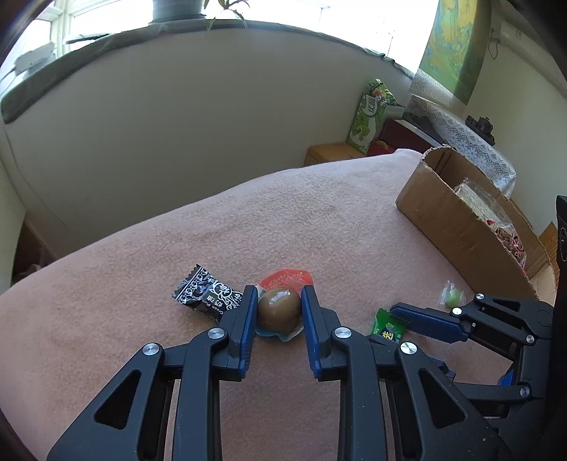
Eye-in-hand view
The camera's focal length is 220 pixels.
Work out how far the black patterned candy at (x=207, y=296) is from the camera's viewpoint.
11.5 cm or so.
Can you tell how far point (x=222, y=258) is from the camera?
14.4 cm from the camera.
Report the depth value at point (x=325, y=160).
It's roughly 72.8 cm from the lens.
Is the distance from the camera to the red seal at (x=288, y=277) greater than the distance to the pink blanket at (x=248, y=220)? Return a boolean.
false
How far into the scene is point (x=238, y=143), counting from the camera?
Close to 57.9 cm.
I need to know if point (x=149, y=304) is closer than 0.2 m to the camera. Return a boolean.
true
